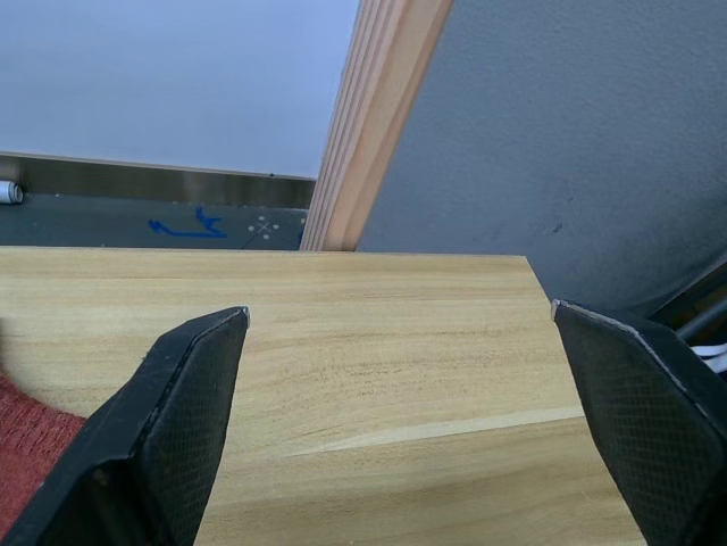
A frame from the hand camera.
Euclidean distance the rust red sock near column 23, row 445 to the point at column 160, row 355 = 11.2 centimeters
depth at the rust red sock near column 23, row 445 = 14.3 centimeters
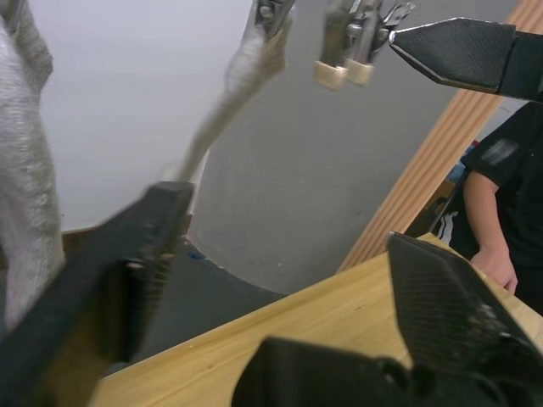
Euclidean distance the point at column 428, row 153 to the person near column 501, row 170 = 54.9 centimeters
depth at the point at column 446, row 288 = 7.7 centimeters
